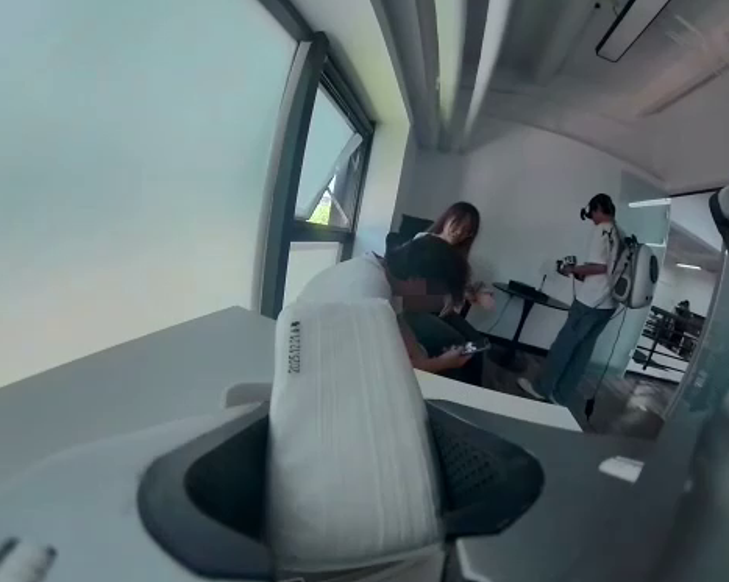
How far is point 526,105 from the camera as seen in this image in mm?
1902

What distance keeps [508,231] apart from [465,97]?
137.2cm

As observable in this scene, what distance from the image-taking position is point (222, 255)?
0.737 m

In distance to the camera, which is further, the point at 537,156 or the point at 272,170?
the point at 537,156

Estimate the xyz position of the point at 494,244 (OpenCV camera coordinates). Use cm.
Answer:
(136.1, -48.6, 229.9)

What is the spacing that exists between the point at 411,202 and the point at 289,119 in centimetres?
187.0

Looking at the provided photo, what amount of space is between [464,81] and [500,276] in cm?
184.7

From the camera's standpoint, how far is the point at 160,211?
472 millimetres

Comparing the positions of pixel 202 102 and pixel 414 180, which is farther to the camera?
pixel 414 180

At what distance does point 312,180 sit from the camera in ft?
4.837

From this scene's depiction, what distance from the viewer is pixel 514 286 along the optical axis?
2.128 metres

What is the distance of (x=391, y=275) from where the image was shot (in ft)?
2.595

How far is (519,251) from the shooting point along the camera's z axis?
2240mm

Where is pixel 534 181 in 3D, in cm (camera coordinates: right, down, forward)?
(179.0, -112.8, 205.8)

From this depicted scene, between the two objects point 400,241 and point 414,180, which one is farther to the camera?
point 414,180

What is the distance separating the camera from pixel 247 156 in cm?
70.9

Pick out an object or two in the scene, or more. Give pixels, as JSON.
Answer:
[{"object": "packet", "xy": [348, 425]}]

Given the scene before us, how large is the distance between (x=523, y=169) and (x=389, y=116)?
5.374 feet
